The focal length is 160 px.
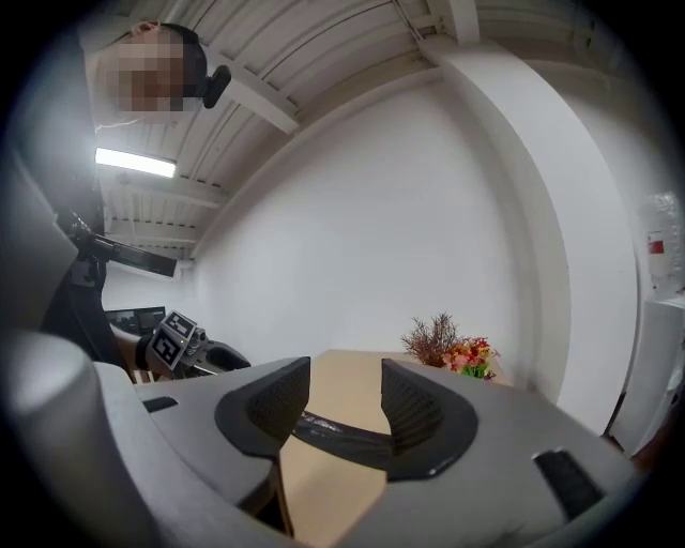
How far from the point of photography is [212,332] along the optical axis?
92.74 inches

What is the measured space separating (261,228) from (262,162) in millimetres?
715

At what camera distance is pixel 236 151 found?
54.46 inches

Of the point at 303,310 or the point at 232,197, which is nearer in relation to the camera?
the point at 303,310

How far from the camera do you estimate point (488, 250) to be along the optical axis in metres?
0.667

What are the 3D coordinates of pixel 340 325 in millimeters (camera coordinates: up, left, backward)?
(-356, 30, -1092)

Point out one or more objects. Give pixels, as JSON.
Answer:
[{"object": "bag", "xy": [332, 430]}]

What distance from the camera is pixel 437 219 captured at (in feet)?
2.606

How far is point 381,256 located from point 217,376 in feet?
3.115

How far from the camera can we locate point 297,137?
112.9 cm

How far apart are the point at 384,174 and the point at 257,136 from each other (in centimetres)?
152.0

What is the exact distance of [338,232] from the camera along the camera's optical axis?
1.085 meters

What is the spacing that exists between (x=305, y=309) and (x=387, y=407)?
1219mm

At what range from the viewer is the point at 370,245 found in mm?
982

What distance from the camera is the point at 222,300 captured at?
2.034 metres

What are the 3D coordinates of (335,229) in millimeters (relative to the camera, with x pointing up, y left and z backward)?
(316, 68, -1097)

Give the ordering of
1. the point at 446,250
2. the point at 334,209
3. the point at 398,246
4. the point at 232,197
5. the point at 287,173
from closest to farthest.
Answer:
the point at 446,250 → the point at 398,246 → the point at 334,209 → the point at 287,173 → the point at 232,197

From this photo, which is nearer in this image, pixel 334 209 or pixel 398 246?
pixel 398 246
